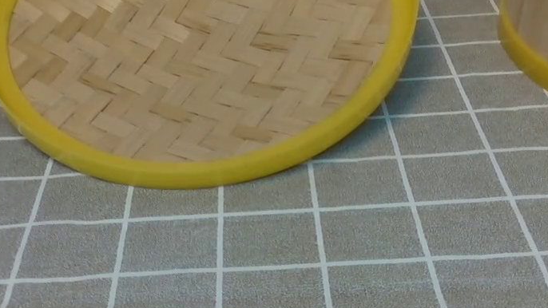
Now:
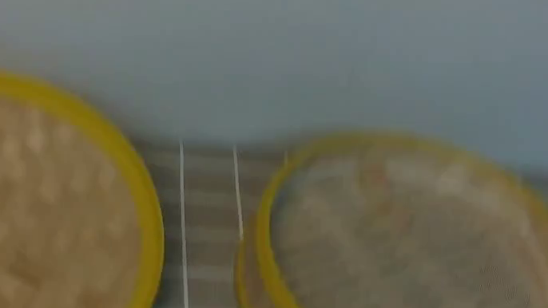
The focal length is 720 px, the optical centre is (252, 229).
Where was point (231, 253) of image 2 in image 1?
[488, 38]
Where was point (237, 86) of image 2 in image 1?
out of view
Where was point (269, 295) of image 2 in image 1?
out of view
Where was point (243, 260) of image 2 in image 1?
[506, 11]
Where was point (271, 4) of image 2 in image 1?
out of view
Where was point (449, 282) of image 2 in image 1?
out of view
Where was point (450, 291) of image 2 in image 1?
out of view
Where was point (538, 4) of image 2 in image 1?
out of view
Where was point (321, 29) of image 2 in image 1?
out of view
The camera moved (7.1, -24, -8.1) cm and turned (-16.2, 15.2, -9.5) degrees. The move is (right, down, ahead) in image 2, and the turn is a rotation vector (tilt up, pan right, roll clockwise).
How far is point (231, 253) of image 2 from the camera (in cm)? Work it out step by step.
Same point in image 1: (488, 38)
Lens distortion: small
With the camera's turn undone = (488, 38) rotated by (16.2, -15.2, 9.5) degrees = (350, -155)
Parallax in y = -155 - 253 = -408 px
Pixels from centre = -155 - 229 = -384 px
Depth = (focal length · move down - pixels from centre · move ahead) / parallax = (720 · (-24) - (-384) · (-8.1)) / (-408) = (-17280 - 3110.4) / (-408) = -20390.4 / (-408) = 50.0 cm
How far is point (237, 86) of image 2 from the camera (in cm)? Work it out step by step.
Same point in image 1: out of view, so can't triangulate
Depth by eye ≈ 55.2 cm
